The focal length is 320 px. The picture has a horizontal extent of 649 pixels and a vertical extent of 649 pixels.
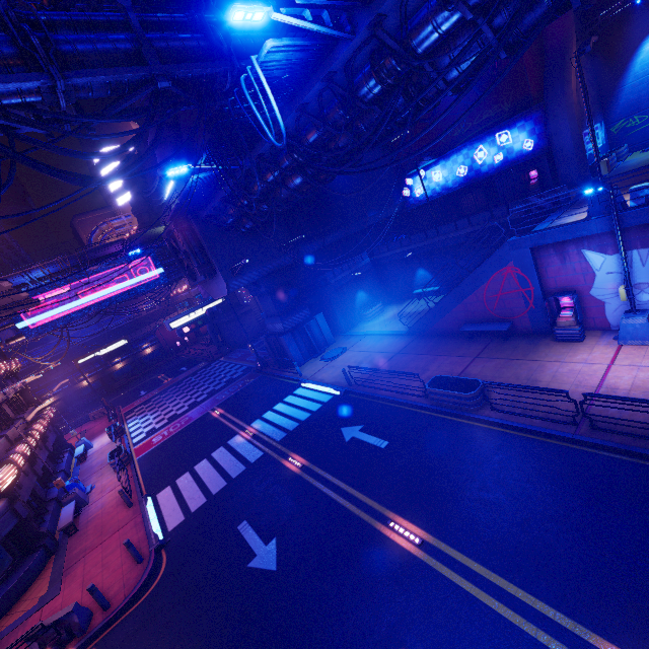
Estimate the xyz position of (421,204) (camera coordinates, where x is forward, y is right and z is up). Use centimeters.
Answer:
(3050, 910, 1129)

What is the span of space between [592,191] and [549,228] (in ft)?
9.16

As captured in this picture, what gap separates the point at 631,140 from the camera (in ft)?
76.9

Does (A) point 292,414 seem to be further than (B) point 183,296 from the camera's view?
No

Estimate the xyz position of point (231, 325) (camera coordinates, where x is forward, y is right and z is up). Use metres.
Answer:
(41.56, -11.88, -0.06)

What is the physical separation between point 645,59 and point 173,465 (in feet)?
129

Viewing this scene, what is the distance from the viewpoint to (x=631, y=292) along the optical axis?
1155cm

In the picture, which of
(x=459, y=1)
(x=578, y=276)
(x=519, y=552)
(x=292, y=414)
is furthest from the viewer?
(x=292, y=414)

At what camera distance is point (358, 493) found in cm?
1114

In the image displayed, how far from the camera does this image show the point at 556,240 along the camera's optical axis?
42.1ft

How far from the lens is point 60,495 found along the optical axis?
65.8 ft

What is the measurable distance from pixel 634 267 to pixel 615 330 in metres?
2.71

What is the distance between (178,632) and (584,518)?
11.2 meters

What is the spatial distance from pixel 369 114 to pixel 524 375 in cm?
1132

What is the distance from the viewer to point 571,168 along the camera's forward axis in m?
20.9

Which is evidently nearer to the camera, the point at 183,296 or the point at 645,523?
the point at 645,523

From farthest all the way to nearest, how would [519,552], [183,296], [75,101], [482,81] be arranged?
[183,296], [482,81], [75,101], [519,552]

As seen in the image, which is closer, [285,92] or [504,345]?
[285,92]

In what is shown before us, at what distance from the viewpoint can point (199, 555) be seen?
11602 mm

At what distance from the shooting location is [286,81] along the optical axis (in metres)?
9.34

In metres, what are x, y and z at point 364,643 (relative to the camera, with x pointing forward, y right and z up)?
(7.14, 0.88, -7.02)

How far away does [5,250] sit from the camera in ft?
145

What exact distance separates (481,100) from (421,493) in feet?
36.9
